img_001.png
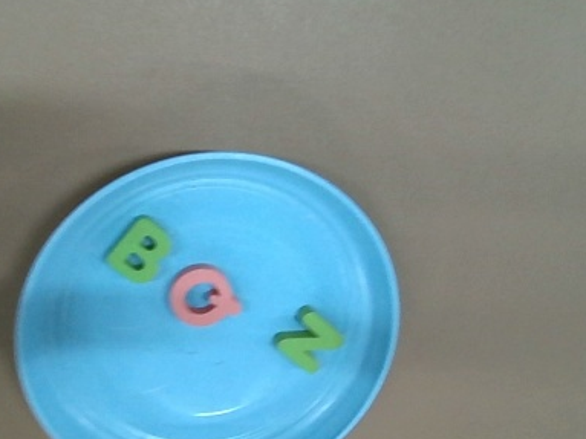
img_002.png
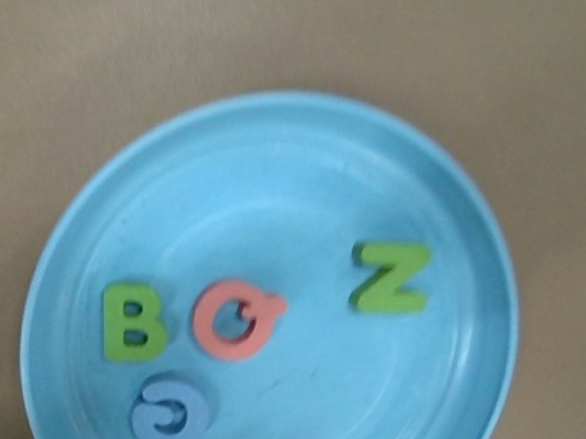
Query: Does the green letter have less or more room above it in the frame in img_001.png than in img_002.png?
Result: Less
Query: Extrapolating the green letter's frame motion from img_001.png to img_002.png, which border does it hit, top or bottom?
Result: Bottom
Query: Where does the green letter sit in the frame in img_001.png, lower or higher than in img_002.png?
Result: Higher
